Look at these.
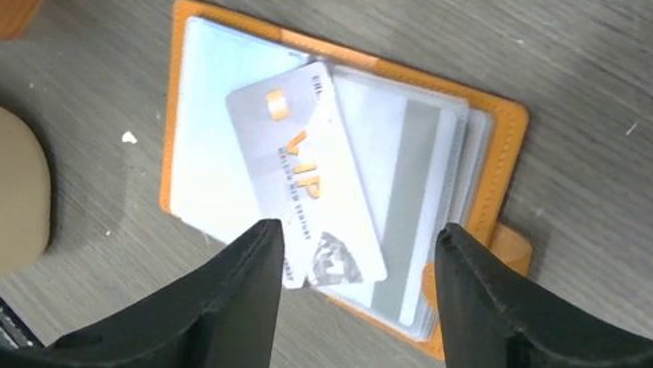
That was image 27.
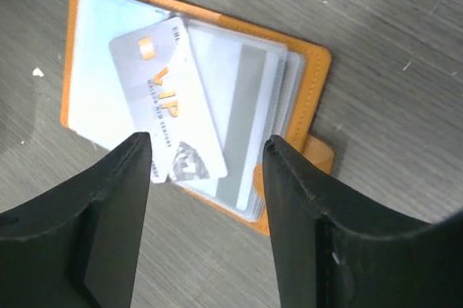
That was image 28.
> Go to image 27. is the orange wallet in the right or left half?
Right
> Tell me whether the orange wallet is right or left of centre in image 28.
Right
